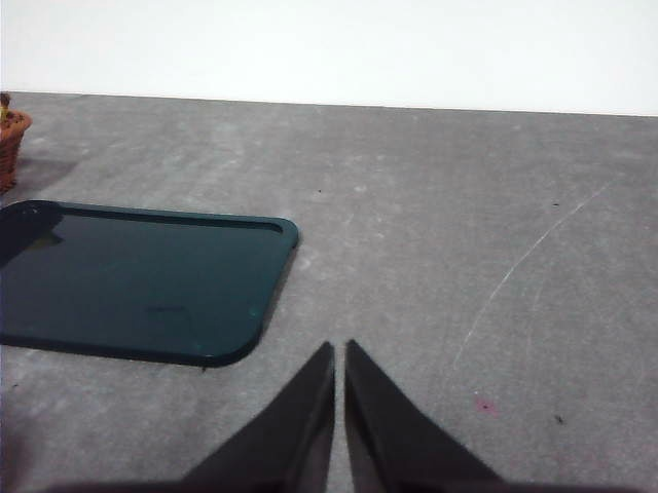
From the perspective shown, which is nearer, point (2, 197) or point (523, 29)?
point (2, 197)

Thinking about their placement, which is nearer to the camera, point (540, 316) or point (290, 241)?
point (540, 316)

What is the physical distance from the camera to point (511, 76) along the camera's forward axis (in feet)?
2.097

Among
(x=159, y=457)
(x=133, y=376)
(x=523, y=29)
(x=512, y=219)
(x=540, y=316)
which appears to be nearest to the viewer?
(x=159, y=457)

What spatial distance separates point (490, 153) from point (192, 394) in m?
0.430

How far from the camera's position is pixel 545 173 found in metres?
0.498

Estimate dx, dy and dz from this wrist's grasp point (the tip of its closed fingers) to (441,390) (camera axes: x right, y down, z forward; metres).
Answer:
(0.057, 0.051, 0.134)

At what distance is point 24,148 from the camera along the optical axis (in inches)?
21.75

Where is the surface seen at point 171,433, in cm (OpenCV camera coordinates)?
(-8.4, 9.5, 23.5)

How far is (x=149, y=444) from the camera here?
23.0 cm

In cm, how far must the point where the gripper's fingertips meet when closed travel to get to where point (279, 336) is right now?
17.6

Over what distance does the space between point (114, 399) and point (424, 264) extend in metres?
0.225

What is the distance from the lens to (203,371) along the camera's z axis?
0.269 m

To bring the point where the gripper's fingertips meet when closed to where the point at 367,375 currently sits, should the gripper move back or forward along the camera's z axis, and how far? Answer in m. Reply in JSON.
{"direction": "back", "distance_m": 0.023}

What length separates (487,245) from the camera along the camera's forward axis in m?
0.379

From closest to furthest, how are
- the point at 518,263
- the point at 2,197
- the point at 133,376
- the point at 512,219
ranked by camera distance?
the point at 133,376, the point at 518,263, the point at 512,219, the point at 2,197

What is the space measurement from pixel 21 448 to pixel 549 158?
538 millimetres

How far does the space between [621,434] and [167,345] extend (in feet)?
0.827

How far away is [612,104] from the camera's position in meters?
0.641

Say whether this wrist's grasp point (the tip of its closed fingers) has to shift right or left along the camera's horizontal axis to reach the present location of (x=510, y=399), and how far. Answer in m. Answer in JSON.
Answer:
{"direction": "right", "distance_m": 0.093}

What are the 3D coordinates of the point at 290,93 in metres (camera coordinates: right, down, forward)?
(-0.070, -0.226, 0.691)

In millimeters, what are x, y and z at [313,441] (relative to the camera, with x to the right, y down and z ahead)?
(-4, 36, 85)

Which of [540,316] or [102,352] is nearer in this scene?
[102,352]

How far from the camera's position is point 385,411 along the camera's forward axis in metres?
0.085

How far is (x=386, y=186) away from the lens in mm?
471

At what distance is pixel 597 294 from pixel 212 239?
0.962 ft

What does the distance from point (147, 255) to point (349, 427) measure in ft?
0.968
